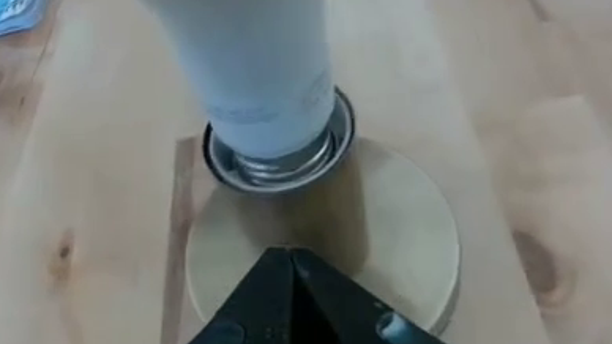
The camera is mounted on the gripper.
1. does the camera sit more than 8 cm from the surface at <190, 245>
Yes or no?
Yes.
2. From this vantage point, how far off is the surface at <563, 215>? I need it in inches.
7.3 in.
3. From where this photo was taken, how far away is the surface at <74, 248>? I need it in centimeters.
21.0 cm.
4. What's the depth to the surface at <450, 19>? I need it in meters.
0.251 m.
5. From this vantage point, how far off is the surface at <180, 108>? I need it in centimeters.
24.8 cm.
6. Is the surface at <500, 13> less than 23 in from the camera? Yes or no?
Yes.
